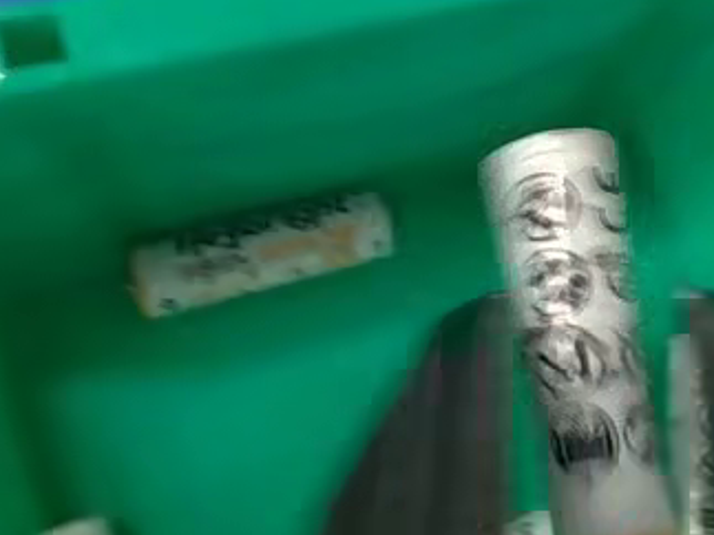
Relative to the camera, point [529, 268] sits at a depth of 4.0 inches.
Point [604, 476] has a depth from the camera of 3.7 inches.
Point [259, 266] sits 6.3 inches from the camera.
Point [208, 299] has a depth from the camera of 6.3 inches.
Relative to the camera, point [107, 162] sits at a depth of 4.4 inches.
Along the camera's viewing axis, point [129, 142] is 4.3 inches out.
Looking through the camera, point [155, 299] is about 6.2 inches away.
